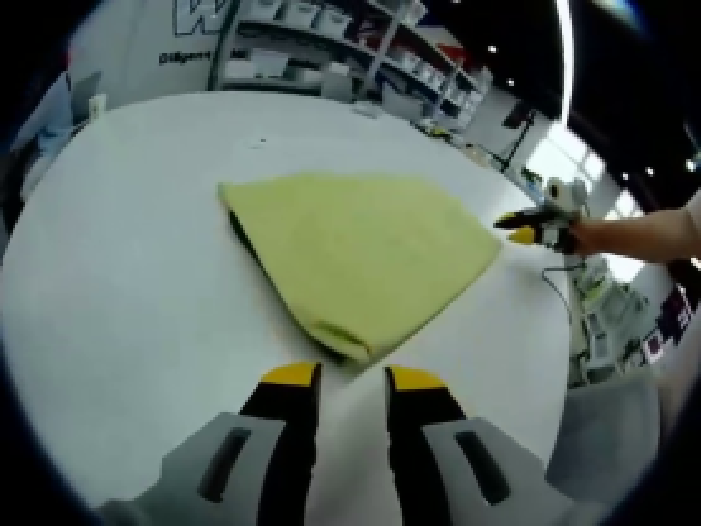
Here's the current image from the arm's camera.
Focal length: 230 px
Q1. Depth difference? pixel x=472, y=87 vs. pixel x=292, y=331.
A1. about 296.6 centimetres

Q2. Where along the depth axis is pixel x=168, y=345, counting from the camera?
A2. about 9.8 centimetres

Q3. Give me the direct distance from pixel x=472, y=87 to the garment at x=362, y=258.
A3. about 498.2 centimetres

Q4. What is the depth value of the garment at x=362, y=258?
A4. about 20.6 centimetres

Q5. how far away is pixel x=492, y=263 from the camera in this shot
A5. about 31.0 centimetres

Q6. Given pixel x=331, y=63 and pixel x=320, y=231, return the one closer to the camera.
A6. pixel x=320, y=231

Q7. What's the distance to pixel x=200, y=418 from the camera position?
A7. about 8.1 centimetres

